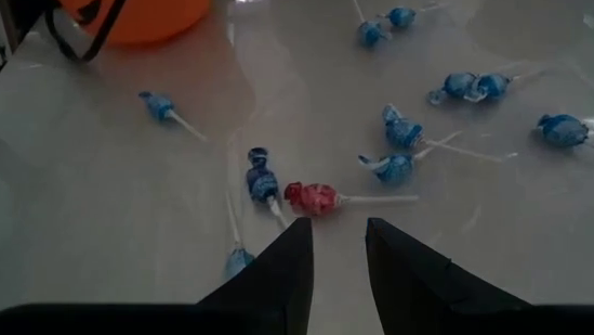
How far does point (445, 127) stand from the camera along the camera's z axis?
259 mm

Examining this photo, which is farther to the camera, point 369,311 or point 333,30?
point 333,30

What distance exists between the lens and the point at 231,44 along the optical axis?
0.366 metres

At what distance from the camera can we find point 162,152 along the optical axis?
10.93 inches

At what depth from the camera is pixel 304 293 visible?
8.0cm

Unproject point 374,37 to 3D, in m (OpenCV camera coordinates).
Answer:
(0.074, -0.123, 0.333)

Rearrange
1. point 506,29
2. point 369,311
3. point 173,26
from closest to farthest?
point 369,311, point 506,29, point 173,26

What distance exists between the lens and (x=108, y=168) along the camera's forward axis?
0.273 metres

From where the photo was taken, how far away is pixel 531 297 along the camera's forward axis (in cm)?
17.6

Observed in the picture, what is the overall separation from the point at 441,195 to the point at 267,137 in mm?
133

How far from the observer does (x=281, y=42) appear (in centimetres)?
35.9

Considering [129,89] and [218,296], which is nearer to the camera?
[218,296]

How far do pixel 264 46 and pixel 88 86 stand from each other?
0.176 metres

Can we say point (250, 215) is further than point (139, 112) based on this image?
No

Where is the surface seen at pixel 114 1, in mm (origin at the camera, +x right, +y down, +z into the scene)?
(-154, -139, 302)

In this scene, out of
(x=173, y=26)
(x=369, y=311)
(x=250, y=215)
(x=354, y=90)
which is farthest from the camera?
(x=173, y=26)

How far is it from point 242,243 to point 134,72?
0.234 meters

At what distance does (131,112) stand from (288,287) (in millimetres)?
297

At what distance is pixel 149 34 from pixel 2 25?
0.187m

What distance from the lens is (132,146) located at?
11.23 inches

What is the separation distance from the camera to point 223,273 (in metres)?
0.207

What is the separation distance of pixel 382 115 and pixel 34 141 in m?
0.291

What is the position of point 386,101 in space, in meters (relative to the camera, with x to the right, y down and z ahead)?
(0.073, -0.053, 0.284)
